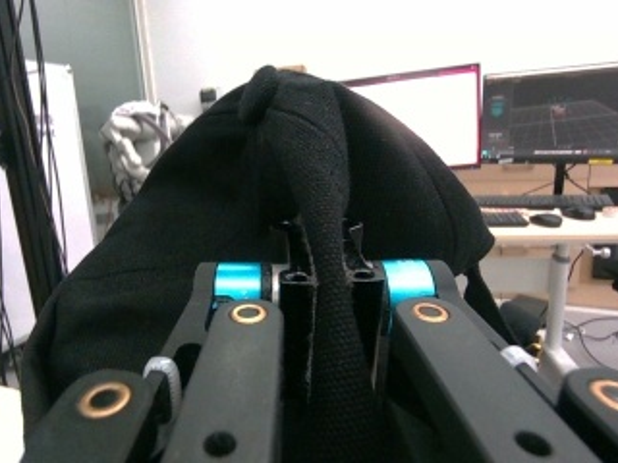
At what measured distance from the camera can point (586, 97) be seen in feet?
4.943

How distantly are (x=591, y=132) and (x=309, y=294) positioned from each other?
1.754 metres

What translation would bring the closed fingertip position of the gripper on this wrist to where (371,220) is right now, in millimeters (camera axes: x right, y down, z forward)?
(20, -9, 14)

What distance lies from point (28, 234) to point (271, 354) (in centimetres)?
141.4

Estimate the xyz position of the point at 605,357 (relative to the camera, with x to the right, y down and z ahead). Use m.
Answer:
(1.241, 0.534, 1.887)

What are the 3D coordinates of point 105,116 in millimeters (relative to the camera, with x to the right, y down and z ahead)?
(-1439, -812, 2831)

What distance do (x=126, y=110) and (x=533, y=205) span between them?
2360mm

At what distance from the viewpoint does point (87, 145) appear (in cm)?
269.0

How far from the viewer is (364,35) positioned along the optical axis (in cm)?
265.6

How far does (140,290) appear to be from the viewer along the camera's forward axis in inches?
4.89

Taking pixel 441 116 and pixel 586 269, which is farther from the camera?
pixel 586 269

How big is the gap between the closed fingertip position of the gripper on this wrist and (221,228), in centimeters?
3.3

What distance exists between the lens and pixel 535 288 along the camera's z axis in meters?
1.753

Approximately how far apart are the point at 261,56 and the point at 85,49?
1.185 m

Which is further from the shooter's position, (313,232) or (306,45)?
(306,45)

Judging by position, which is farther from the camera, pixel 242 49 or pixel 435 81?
pixel 242 49

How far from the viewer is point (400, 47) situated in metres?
2.605

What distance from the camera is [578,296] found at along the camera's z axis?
2273 mm

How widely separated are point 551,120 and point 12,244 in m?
2.077

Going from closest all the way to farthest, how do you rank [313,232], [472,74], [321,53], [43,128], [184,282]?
[313,232] < [184,282] < [43,128] < [472,74] < [321,53]

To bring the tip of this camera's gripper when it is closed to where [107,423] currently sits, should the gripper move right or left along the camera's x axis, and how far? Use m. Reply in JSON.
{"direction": "left", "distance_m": 0.022}

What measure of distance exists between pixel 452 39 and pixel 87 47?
7.568ft

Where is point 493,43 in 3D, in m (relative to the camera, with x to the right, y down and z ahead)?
(1.018, -1.048, 2.430)

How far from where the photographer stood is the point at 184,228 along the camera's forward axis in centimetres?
13.5

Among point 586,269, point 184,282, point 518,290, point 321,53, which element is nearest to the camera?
point 184,282

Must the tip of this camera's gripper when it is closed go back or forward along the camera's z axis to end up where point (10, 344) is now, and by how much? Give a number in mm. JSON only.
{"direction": "forward", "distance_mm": 1023}

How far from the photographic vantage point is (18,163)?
1137 millimetres
